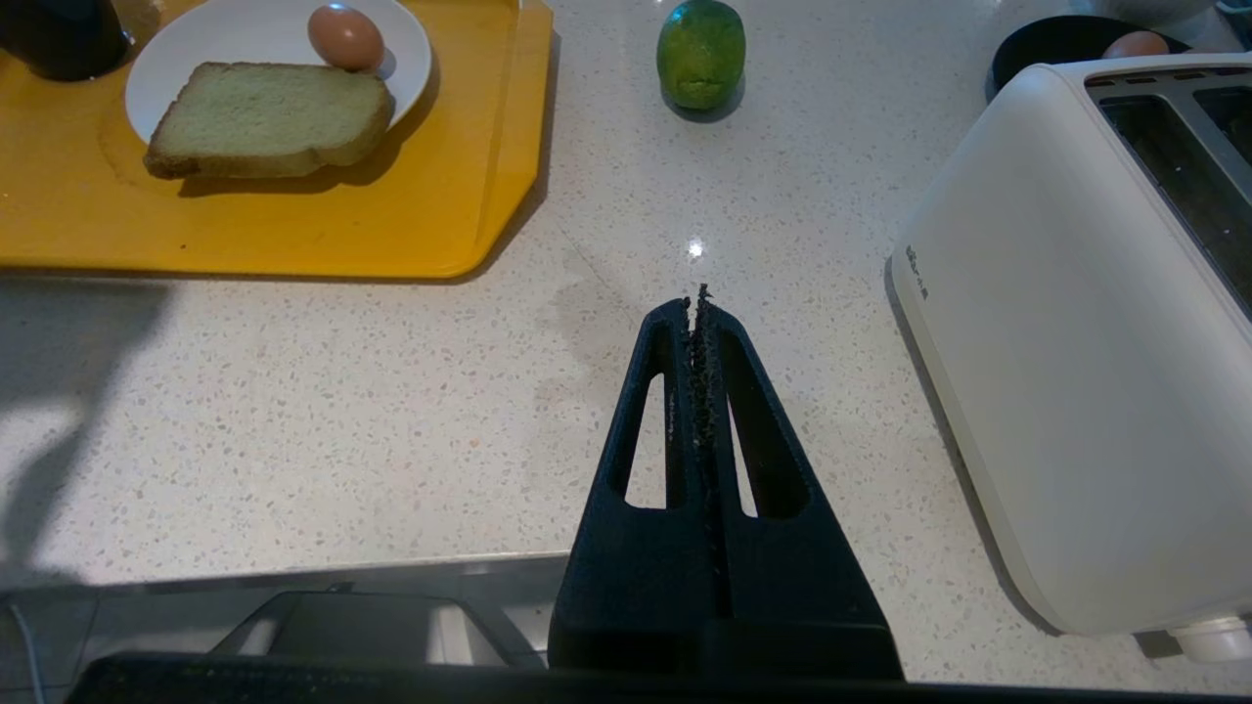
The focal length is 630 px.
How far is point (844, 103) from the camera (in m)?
0.489
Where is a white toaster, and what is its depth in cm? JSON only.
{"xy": [1076, 343], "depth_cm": 25.2}
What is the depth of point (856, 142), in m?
0.469
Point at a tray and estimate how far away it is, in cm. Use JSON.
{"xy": [294, 235], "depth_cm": 40.8}
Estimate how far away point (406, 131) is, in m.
0.455
